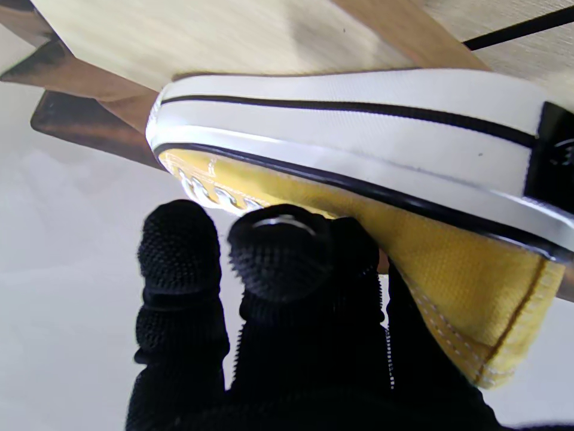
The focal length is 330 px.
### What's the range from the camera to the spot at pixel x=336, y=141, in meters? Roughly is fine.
0.10 meters from the camera.

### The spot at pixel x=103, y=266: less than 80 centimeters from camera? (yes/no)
Yes.

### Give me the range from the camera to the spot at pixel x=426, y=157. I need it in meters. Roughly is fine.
0.08 meters.

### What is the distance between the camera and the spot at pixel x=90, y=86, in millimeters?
Estimated at 357 millimeters.

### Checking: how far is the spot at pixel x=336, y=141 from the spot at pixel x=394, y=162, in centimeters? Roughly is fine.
Approximately 2 centimeters.

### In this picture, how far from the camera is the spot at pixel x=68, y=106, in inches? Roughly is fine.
The depth is 14 inches.

